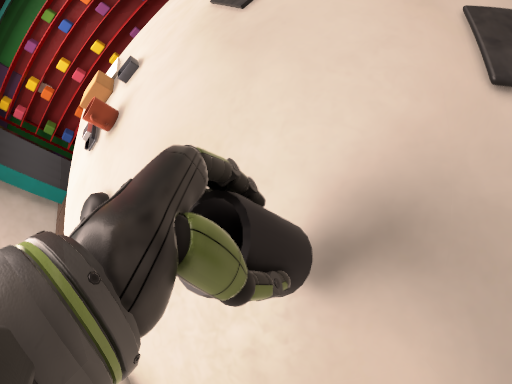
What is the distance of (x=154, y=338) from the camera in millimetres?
375

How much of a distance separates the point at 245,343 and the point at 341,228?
0.627 feet

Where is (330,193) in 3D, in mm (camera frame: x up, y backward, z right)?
(-2, -290, 89)

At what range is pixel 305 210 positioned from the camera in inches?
11.87

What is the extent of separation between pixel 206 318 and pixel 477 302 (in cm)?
34.5

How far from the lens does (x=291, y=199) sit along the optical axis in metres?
0.318

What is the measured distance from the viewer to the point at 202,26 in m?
0.733

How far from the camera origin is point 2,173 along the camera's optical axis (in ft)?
9.958

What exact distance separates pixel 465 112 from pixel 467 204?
0.380 ft

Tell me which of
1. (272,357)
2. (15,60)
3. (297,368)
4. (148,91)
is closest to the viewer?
(297,368)

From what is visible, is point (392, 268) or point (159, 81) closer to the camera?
point (392, 268)

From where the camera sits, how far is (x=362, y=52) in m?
0.326

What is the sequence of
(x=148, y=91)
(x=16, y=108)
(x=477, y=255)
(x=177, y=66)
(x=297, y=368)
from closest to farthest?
(x=477, y=255), (x=297, y=368), (x=177, y=66), (x=148, y=91), (x=16, y=108)

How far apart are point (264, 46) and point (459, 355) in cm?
60.0

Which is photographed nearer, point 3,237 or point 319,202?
point 319,202

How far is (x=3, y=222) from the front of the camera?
117.49 inches

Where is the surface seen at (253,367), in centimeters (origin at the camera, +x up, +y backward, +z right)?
(-22.4, -26.3, -0.3)

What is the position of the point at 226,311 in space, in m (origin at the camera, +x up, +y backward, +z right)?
(-0.165, -0.315, -0.041)

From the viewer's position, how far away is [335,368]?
0.213 meters

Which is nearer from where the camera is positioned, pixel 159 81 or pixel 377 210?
pixel 377 210

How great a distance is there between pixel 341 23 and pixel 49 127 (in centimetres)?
516.5

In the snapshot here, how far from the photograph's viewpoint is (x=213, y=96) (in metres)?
0.506

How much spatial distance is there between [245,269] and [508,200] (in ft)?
0.897
